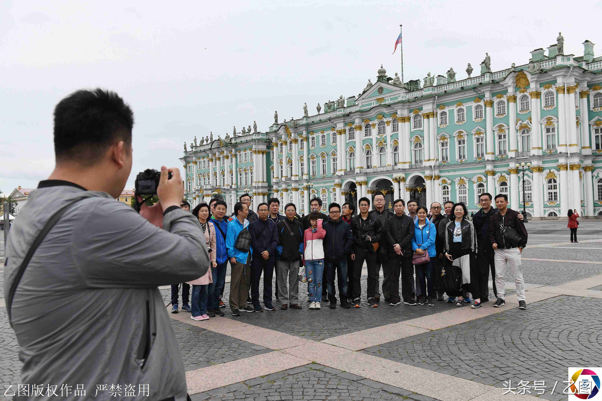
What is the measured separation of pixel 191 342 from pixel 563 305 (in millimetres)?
5876

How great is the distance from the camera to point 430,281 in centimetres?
875

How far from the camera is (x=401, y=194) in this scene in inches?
1901

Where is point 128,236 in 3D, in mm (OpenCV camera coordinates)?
(-504, 105, 1383)

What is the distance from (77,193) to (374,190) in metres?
50.5

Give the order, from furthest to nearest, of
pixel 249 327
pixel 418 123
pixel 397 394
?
pixel 418 123, pixel 249 327, pixel 397 394

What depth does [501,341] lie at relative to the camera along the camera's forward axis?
5734 mm

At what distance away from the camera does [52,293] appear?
1.36 meters

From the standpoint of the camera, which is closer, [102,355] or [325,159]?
[102,355]

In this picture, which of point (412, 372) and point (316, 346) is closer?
point (412, 372)

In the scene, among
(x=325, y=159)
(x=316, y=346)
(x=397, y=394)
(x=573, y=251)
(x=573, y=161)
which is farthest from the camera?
(x=325, y=159)

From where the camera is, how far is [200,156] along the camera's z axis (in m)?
79.1

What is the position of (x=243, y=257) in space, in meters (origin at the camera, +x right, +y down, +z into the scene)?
(-0.98, 0.98, 8.10)

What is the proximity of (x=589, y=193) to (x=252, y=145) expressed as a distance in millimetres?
42735

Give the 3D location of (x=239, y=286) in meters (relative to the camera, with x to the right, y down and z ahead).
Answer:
(-1.06, 1.48, 8.13)

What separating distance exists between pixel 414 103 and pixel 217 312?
43177mm

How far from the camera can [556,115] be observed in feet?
124

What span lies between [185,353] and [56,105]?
4450 mm

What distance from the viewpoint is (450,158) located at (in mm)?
44875

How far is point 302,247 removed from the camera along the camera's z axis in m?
8.84

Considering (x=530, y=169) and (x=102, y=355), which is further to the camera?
(x=530, y=169)

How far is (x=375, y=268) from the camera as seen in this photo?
8.69 meters

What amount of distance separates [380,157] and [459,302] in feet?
143
